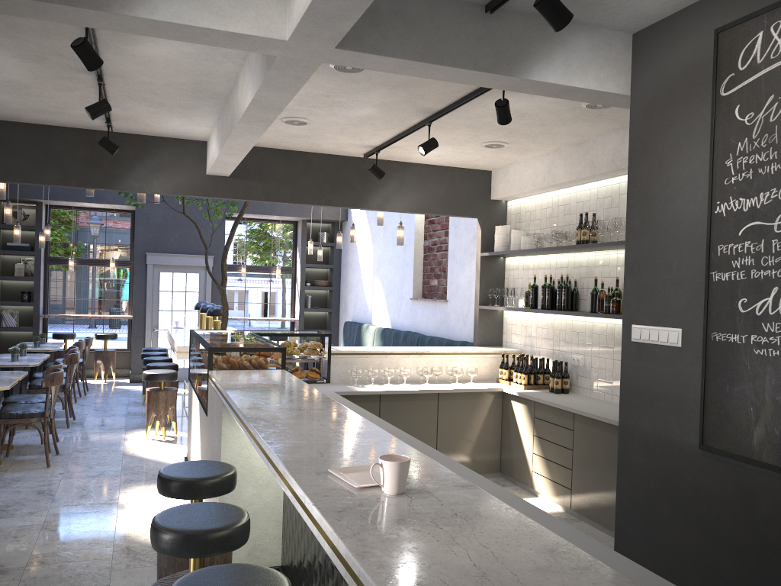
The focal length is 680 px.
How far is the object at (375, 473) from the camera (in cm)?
195.7
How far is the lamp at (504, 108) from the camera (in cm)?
400.5
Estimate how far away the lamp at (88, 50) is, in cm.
322.4
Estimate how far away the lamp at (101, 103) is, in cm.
424.8
